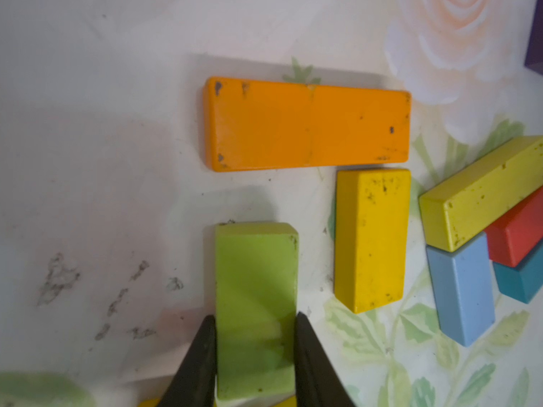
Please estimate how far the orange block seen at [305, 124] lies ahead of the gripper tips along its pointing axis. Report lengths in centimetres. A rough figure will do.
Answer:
3 cm.
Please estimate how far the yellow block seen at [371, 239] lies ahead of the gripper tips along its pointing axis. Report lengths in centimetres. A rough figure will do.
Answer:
2 cm.
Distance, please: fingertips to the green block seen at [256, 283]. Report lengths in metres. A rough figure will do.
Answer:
0.02 m.
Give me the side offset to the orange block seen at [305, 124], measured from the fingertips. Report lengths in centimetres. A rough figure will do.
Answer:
Right 2 cm.
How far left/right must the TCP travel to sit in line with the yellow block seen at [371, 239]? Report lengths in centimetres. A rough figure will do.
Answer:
Right 5 cm.
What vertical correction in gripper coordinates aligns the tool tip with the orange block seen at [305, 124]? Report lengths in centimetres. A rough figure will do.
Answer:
Up 7 cm.
